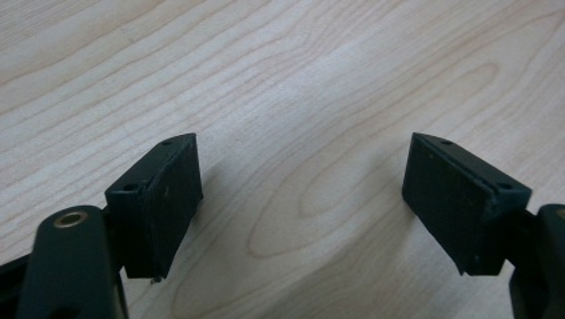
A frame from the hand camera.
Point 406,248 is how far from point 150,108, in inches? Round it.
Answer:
They're about 4 in apart.
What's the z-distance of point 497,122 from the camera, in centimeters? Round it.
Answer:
Its depth is about 11 cm.
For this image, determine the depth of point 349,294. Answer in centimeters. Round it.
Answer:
The depth is 10 cm.
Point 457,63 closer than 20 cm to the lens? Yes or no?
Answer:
yes
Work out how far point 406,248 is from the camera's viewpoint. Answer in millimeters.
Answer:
Its depth is about 100 mm.
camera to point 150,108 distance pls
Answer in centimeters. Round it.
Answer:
12 cm.
